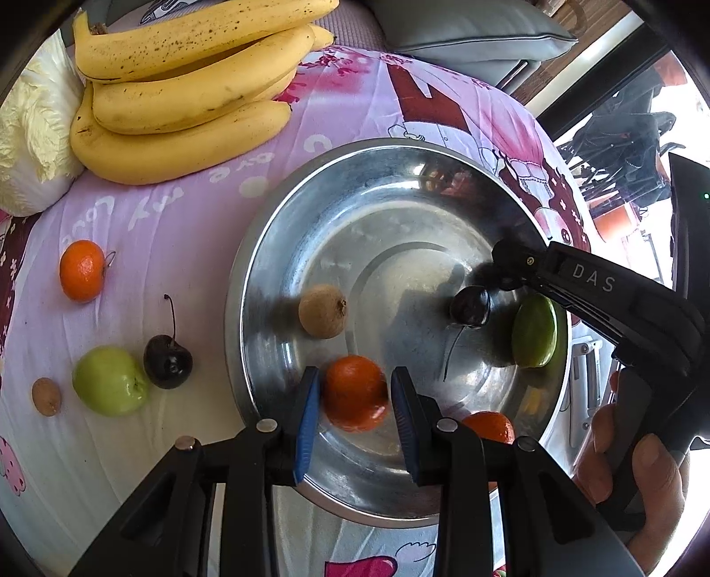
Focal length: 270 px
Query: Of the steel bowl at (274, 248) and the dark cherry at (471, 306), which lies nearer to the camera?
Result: The steel bowl.
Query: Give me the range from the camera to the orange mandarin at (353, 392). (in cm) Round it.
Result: 11 centimetres.
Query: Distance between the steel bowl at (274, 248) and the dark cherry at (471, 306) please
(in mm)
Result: 118 millimetres.
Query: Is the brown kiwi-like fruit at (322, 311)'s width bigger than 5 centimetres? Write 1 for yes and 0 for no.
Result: 0
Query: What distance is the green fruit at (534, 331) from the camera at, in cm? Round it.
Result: 16 centimetres.
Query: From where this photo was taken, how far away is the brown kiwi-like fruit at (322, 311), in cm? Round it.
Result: 13 centimetres.
